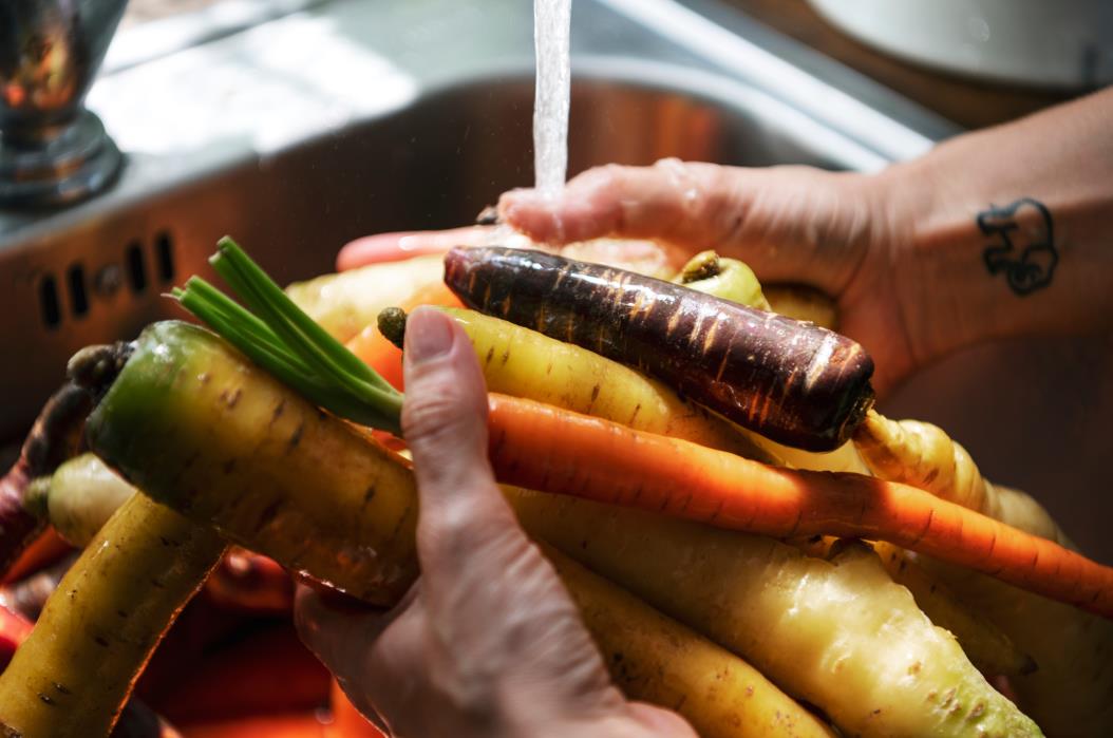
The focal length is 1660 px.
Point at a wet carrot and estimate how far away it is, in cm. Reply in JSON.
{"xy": [681, 342], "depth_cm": 46.3}
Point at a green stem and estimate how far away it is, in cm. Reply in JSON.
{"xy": [289, 342], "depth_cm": 42.0}
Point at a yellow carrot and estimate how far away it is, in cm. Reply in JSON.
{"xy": [586, 382], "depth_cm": 46.3}
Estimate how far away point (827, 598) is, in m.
0.452
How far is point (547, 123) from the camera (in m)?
0.620
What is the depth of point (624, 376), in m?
0.470
